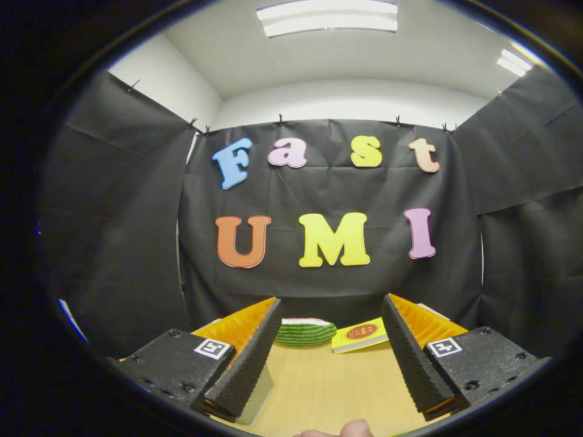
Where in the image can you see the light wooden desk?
(325, 388)

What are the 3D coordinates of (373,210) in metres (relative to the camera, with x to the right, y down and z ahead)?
(0.440, -0.054, 1.008)

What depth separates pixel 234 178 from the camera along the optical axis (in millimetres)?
1234

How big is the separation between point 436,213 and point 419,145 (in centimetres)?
55.2

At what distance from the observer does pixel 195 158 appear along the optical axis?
4.354 feet

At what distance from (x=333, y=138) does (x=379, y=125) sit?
1.184 feet

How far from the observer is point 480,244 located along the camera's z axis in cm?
76.2

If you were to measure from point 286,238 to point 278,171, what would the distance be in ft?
1.556

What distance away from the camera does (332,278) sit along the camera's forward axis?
0.936 metres

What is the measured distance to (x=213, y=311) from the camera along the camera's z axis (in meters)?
1.021

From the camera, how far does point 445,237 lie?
87.1 cm

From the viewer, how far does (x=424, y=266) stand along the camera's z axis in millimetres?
870

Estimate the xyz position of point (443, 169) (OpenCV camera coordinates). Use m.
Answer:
(0.928, -0.376, 0.952)

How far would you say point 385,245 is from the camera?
0.933 metres

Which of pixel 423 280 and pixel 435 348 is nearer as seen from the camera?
pixel 435 348

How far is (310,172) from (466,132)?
1.170m

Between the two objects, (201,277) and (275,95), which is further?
(275,95)

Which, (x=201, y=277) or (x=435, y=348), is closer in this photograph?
(x=435, y=348)
